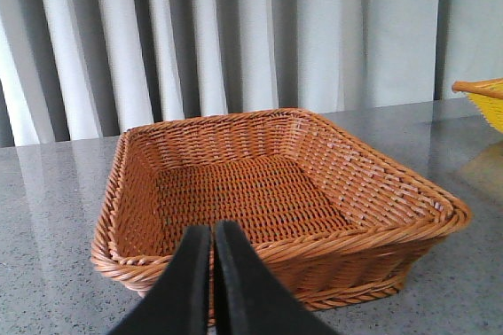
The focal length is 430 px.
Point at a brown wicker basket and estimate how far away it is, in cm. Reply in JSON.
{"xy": [378, 237], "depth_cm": 25.2}
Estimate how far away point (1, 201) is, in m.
0.528
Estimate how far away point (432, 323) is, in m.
0.277
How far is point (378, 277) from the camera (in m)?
0.292
